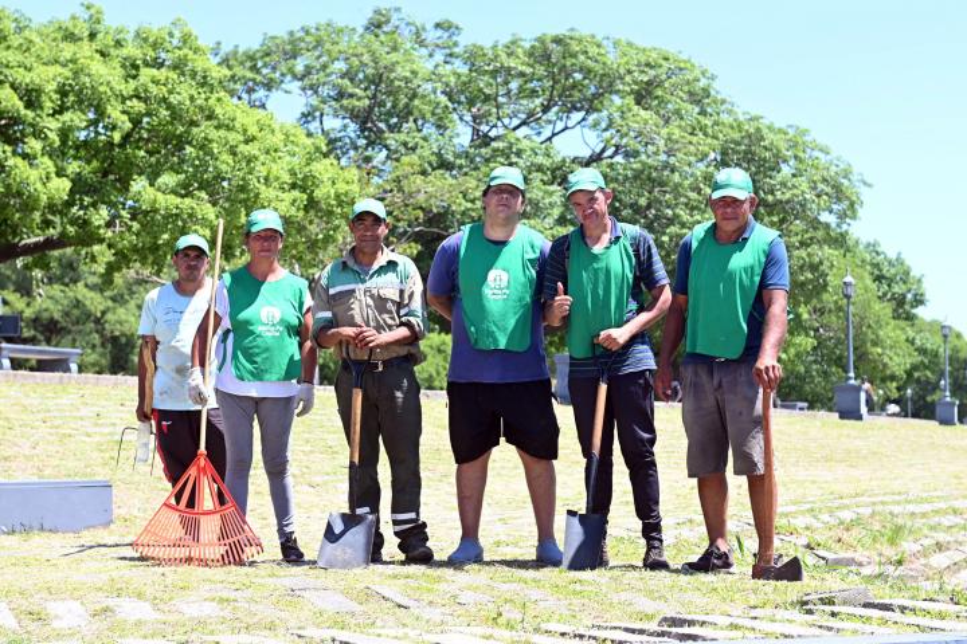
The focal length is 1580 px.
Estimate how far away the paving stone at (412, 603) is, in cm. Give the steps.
Endpoints: (367, 586), (446, 619)
Physical span: about 35.1 cm
Span in pixels = sqrt((446 - 367)^2 + (619 - 586)^2) = 86 px
Distance from the camera = focal length * physical span / span in pixels = 1580 * 35.1 / 86 = 644.9 cm
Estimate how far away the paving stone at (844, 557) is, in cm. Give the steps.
Endpoints: (811, 554), (870, 561)
Physical span: about 36.6 cm
Span in pixels = sqrt((870 - 811)^2 + (561 - 554)^2) = 59 px
Distance from the camera = focal length * physical span / span in pixels = 1580 * 36.6 / 59 = 980.1 cm
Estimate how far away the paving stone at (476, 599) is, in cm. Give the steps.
Endpoints: (455, 597), (493, 600)
Physical span: about 16.1 cm
Span in pixels = sqrt((493 - 455)^2 + (600 - 597)^2) = 38 px
Distance from the camera = focal length * physical span / span in pixels = 1580 * 16.1 / 38 = 669.4 cm
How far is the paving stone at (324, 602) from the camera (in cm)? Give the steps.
Endpoints: (296, 593), (361, 607)
Physical span: about 27.1 cm
Span in pixels = sqrt((361 - 296)^2 + (607 - 593)^2) = 66 px
Distance from the camera = focal length * physical span / span in pixels = 1580 * 27.1 / 66 = 648.8 cm
